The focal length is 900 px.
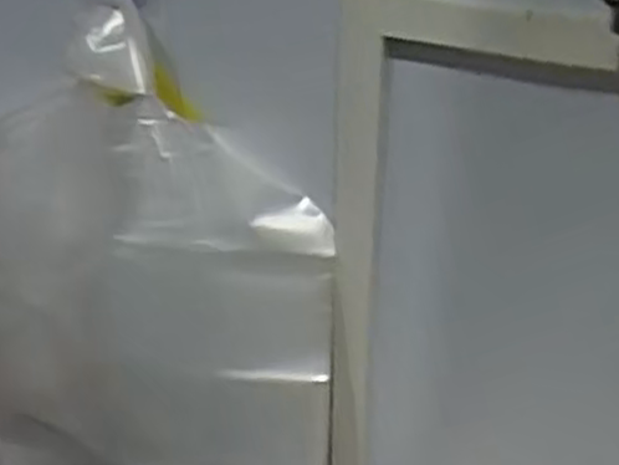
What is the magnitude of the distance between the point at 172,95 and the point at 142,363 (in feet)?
0.740

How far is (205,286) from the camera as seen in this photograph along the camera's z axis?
0.712 meters

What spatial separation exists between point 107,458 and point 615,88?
55.8 cm

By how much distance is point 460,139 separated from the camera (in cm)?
64.1

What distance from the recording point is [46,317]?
2.556 feet

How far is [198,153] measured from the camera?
70.2 centimetres

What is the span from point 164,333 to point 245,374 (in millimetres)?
75

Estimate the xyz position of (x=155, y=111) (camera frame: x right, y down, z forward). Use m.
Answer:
(-0.119, -0.094, 0.696)

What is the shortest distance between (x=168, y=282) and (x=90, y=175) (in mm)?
107

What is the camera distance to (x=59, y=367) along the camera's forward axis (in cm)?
79.2

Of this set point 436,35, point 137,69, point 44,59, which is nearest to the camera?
point 436,35

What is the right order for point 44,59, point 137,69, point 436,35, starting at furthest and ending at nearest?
point 44,59, point 137,69, point 436,35

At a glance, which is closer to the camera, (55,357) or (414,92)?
(414,92)

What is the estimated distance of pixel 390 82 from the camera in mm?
640

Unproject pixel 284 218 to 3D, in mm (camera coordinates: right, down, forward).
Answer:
(-20, -11, 704)

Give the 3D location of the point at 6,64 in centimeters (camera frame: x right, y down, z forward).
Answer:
(-28.4, -15.9, 83.0)

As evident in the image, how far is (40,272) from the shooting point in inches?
30.36

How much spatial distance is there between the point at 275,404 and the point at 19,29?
40.2 cm

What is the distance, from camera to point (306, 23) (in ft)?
2.323

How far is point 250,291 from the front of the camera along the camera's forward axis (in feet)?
2.347

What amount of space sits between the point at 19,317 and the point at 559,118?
49.2cm

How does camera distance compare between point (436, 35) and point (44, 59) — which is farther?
point (44, 59)

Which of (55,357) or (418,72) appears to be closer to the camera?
(418,72)
